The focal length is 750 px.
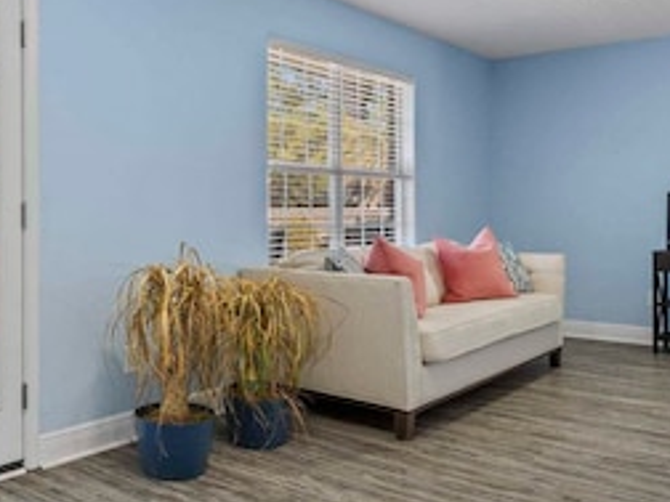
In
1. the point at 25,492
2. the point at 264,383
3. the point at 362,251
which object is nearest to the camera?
the point at 25,492

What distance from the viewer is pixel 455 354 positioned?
380cm

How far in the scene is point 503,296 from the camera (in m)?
4.81

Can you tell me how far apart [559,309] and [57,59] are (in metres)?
3.58

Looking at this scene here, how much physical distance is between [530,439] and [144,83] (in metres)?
2.40

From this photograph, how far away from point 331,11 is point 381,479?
296 centimetres

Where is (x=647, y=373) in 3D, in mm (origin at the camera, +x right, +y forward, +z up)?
(1909, 5171, -753)

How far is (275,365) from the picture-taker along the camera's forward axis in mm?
3211

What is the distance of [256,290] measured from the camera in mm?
3169

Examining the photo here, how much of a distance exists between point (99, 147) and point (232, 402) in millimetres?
1256

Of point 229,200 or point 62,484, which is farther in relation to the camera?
point 229,200

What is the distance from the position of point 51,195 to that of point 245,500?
141 centimetres

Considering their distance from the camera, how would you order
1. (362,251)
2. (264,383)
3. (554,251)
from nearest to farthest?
(264,383) → (362,251) → (554,251)

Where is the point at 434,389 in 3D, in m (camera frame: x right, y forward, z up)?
(0.44, 3.71, -0.64)

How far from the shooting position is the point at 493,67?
689cm

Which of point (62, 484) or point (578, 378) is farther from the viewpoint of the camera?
point (578, 378)

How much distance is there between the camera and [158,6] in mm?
3432

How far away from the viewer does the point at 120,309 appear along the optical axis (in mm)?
3272

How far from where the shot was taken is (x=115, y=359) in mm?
3286

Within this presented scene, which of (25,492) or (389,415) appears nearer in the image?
(25,492)

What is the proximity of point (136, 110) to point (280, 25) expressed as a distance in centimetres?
131

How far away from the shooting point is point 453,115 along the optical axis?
6.32 meters

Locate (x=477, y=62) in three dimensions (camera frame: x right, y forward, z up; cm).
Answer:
(117, 667, 164)
